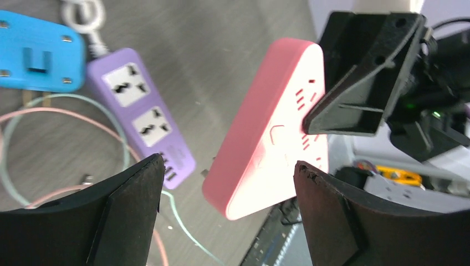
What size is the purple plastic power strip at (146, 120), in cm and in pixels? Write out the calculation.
Real size ≈ 15.6 cm
Endpoints: (105, 56), (183, 179)
Size in the image = √((183 - 105)² + (179 - 56)²) = 146 px
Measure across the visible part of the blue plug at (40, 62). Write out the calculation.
Real size ≈ 5.6 cm
Endpoints: (38, 90), (44, 21)
Size in the image = √((44 - 38)² + (90 - 21)²) = 69 px
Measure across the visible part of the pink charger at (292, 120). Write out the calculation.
Real size ≈ 12.4 cm
Endpoints: (247, 215), (323, 56)
Size in the image = √((323 - 247)² + (215 - 56)²) = 176 px
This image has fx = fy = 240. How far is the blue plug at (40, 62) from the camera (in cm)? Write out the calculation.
Distance from the camera = focal length × real size / size in the image = 240 × 5.6 / 69 = 19.5 cm
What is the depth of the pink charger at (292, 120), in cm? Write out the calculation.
Distance from the camera = focal length × real size / size in the image = 240 × 12.4 / 176 = 16.9 cm
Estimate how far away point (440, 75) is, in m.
0.235
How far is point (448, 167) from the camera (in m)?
0.296
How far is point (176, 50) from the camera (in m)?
0.300
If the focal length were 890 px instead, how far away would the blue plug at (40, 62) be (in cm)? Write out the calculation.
Distance from the camera = focal length × real size / size in the image = 890 × 5.6 / 69 = 72.2 cm
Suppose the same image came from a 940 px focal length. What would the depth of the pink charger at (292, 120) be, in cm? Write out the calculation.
Distance from the camera = focal length × real size / size in the image = 940 × 12.4 / 176 = 66.2 cm
